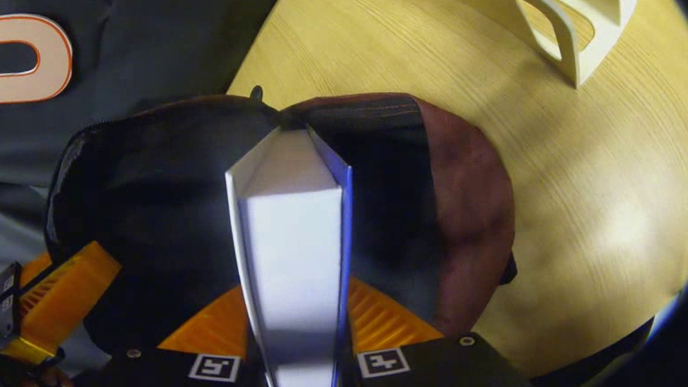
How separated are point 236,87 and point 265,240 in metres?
0.57

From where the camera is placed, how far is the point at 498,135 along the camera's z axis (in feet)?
0.72

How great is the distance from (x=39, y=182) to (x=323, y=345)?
725mm

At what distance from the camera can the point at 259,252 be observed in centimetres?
8.4

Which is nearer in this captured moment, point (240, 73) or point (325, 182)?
point (325, 182)

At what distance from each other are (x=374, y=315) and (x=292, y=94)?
392 mm

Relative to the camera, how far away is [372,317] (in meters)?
0.11

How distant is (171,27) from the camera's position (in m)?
0.35

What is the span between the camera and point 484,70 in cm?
21.6

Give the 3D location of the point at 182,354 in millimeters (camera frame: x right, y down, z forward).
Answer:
(-45, 60, 66)

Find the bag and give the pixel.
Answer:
(470, 198)

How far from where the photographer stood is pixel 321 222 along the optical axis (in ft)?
0.28

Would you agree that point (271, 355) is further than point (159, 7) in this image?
No

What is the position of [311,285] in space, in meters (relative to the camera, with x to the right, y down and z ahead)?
(-0.010, 0.035, 0.092)

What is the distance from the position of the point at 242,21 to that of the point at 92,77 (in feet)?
1.04

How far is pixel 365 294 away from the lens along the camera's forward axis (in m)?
0.13

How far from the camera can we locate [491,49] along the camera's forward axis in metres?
0.20

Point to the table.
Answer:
[610,143]

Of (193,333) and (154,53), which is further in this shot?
(154,53)
